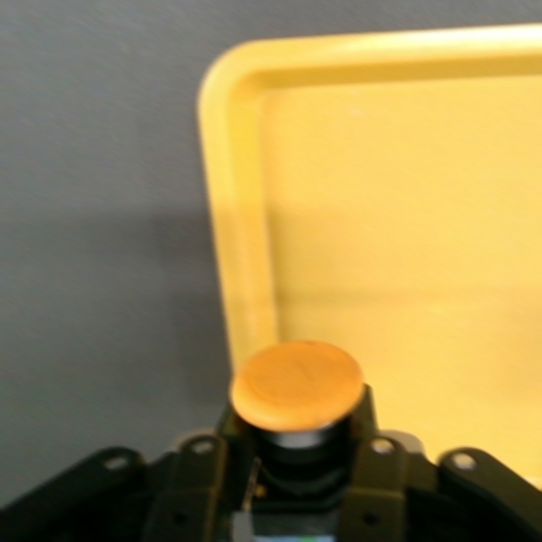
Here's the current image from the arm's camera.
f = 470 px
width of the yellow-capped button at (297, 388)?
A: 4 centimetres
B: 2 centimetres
A
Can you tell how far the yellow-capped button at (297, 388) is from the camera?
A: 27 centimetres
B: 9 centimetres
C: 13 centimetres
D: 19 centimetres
C
